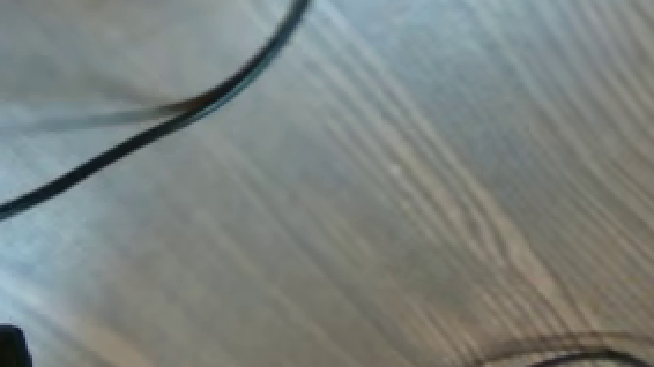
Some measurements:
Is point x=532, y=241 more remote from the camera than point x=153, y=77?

Yes.

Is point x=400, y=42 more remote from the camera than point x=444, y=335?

No.

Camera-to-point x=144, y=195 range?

Close to 306 millimeters.

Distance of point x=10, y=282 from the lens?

Point x=10, y=282 sits about 318 millimeters away.

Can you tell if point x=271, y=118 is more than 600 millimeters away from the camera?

No.

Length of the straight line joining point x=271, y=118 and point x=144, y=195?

That's roughly 59 millimeters.

